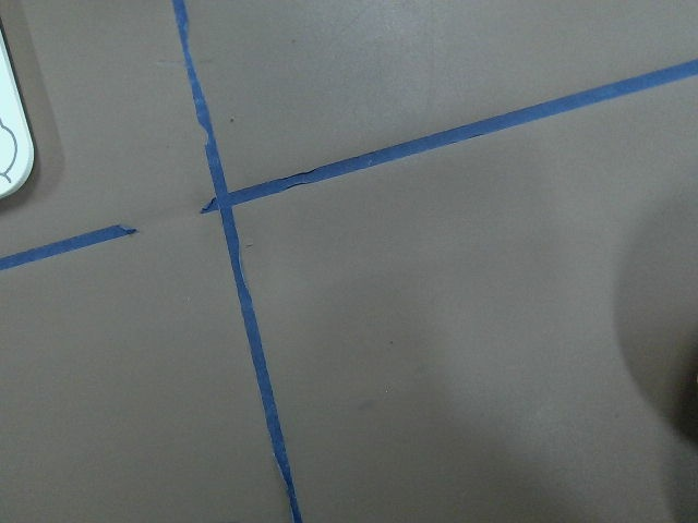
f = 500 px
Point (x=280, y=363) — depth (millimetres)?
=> 372 mm
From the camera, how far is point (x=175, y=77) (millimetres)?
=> 387 mm
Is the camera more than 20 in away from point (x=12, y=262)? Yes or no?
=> No
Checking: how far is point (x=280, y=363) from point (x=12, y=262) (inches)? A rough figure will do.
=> 9 in
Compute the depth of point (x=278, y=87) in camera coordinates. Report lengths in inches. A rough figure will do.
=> 15 in
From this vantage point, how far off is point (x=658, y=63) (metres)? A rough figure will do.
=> 0.34 m
